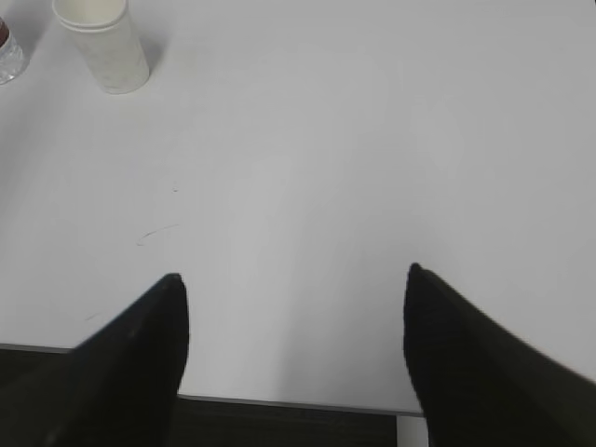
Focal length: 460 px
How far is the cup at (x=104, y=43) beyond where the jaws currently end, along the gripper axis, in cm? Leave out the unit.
34
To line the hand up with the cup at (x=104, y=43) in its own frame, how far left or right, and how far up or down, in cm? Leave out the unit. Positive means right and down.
[-16, -4]
